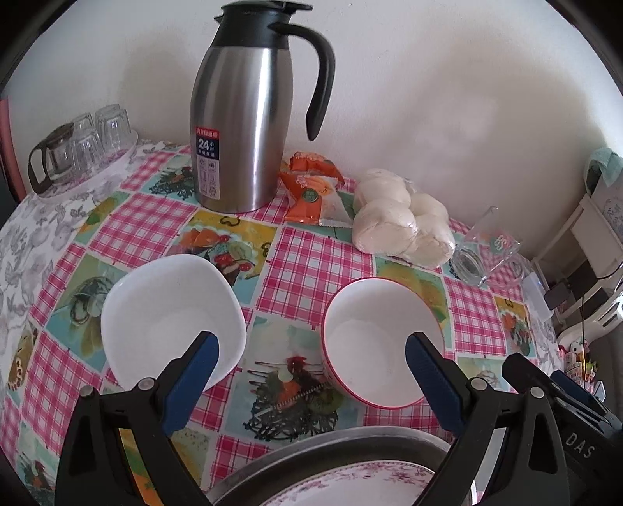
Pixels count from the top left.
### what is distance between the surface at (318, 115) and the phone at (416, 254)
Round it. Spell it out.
no phone in view

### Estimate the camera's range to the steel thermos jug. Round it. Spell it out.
twenty-two centimetres

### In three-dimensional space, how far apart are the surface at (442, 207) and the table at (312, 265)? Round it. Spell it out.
twenty-one centimetres

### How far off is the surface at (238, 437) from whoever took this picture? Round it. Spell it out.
sixteen centimetres

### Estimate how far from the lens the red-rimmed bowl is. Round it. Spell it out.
twenty-three centimetres

